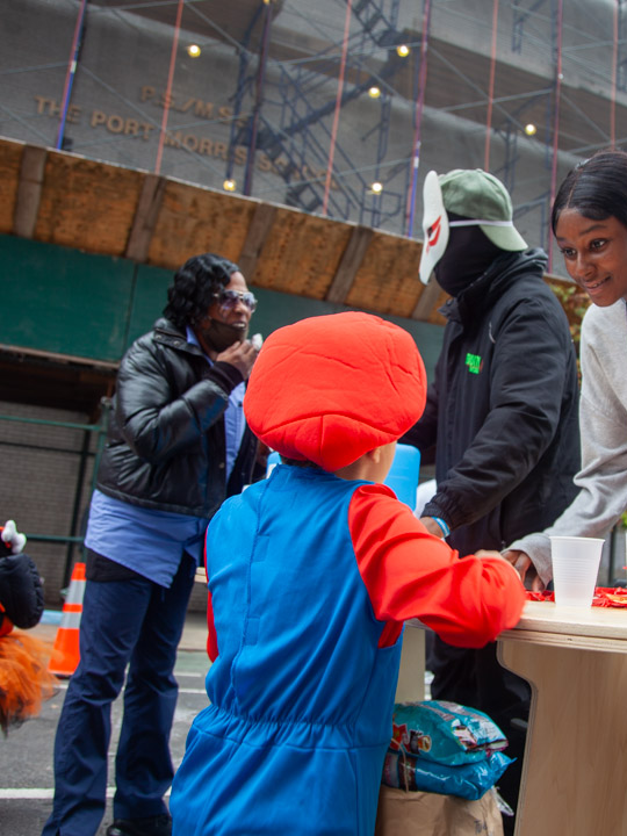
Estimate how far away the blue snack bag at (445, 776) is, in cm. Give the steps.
Edges: (382, 774), (501, 776)
True size ≈ 24.6 cm
Apparent size = sqrt((501 - 382)^2 + (776 - 774)^2) = 119 px
Focal length ≈ 790 px
Distance from the camera = focal length * true size / apparent size = 790 * 24.6 / 119 = 163.3 cm
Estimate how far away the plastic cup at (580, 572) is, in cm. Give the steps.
Edges: (577, 536), (577, 607)
True size ≈ 15.2 cm
Apparent size = 607 - 536 = 71 px
Distance from the camera = focal length * true size / apparent size = 790 * 15.2 / 71 = 169.1 cm
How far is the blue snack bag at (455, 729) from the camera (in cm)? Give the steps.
Edges: (392, 717), (507, 746)
True size ≈ 24.9 cm
Apparent size = sqrt((507 - 392)^2 + (746 - 717)^2) = 119 px
Distance from the camera = focal length * true size / apparent size = 790 * 24.9 / 119 = 165.3 cm
